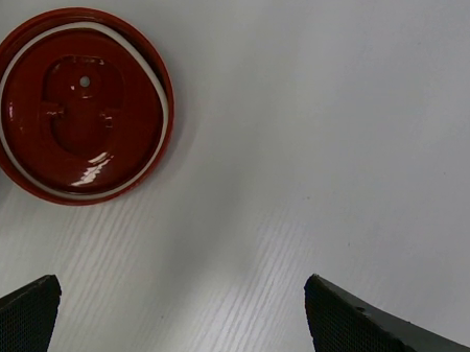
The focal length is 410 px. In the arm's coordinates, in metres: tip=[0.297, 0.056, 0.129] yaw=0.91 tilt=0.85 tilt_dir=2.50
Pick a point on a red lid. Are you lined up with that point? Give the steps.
Red lid: at (76, 98)
Spot straight below the gripper: (183, 253)
Offset right in the image ≈ -0.066 m
Offset up in the image ≈ 0.096 m
Image right, in the arm's axes = (cos(yaw), sin(yaw)) = (cos(0.91), sin(0.91)) = (0.614, 0.790)
Image up, in the arm's axes = (-sin(yaw), cos(yaw)) = (-0.790, 0.614)
Move = offset right × image right + offset up × image up = -0.066 × (0.614, 0.790) + 0.096 × (-0.790, 0.614) = (-0.116, 0.007) m
Goal = tip + move = (0.297, 0.056) + (-0.116, 0.007) = (0.181, 0.063) m
Distance to move = √((-0.116)² + 0.007²) = 0.116 m
Lined up (within 0.02 m)? 0.116 ≥ 0.02, so no
